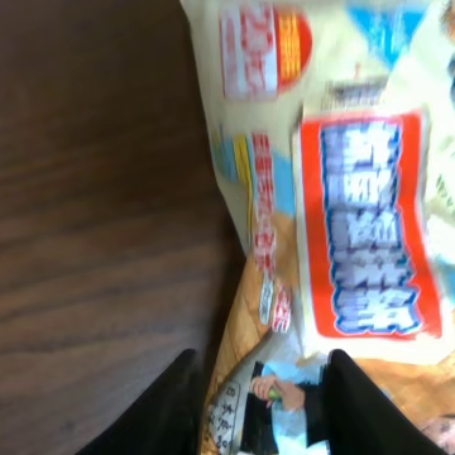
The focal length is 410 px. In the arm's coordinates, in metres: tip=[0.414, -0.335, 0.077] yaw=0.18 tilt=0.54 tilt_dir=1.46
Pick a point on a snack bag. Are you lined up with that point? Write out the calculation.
Snack bag: at (344, 82)
Going straight down, the gripper lands at: (233, 335)
Offset right in the image ≈ 0.032 m
Offset up in the image ≈ 0.083 m
Image right, in the arm's axes = (cos(yaw), sin(yaw)) = (cos(0.18), sin(0.18)) = (0.984, 0.179)
Image up, in the arm's axes = (-sin(yaw), cos(yaw)) = (-0.179, 0.984)
Move = offset right × image right + offset up × image up = 0.032 × (0.984, 0.179) + 0.083 × (-0.179, 0.984) = (0.017, 0.087) m
Goal = tip + move = (0.414, -0.335) + (0.017, 0.087) = (0.431, -0.248) m
Distance to move = √(0.017² + 0.087²) = 0.089 m
Lined up (within 0.02 m)? 0.089 ≥ 0.02, so no
